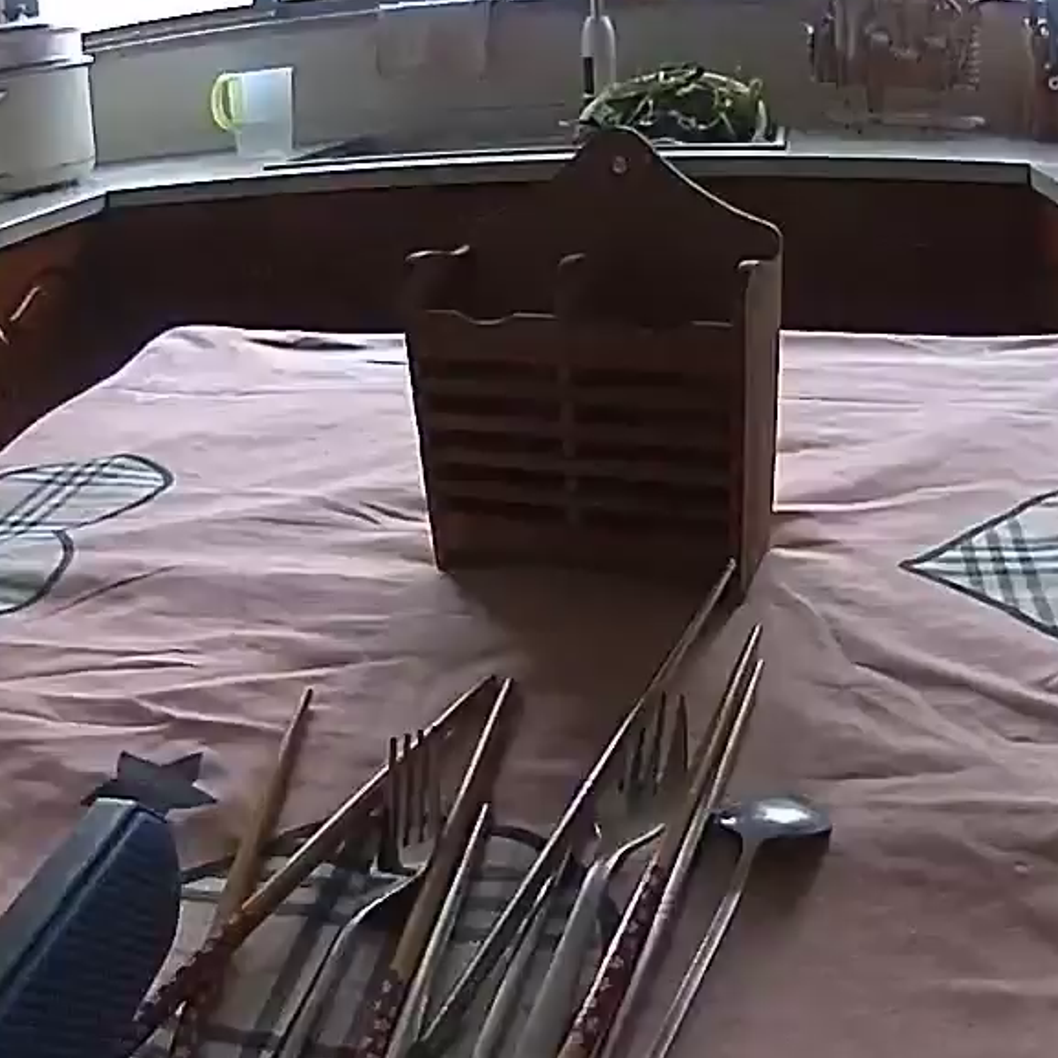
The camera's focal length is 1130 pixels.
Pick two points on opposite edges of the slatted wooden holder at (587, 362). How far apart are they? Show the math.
Physical size: about 18.9 cm
Edge pixels: (583, 567), (599, 131)
Size in the image = sqrt((599 - 583)^2 + (567 - 131)^2) = 436 px
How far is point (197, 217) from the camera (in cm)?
162.1
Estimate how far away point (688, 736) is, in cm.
37.1
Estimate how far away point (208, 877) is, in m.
0.307
